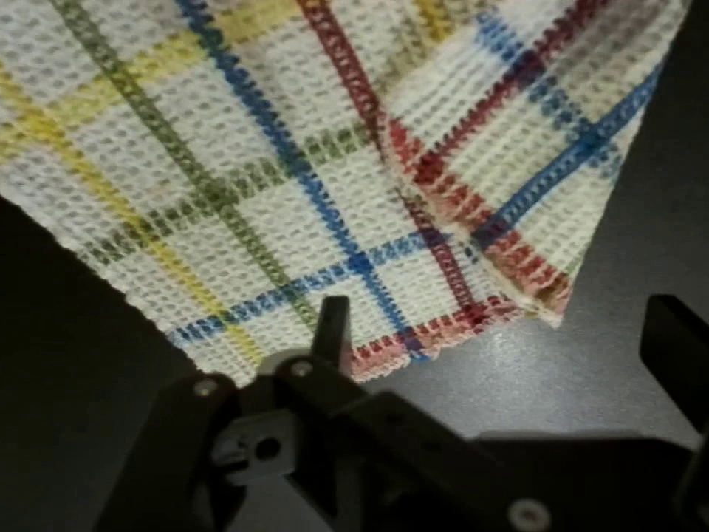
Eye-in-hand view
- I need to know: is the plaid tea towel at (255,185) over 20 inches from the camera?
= No.
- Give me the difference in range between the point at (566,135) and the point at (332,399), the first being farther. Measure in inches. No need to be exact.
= 2
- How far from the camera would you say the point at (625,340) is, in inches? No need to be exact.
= 9
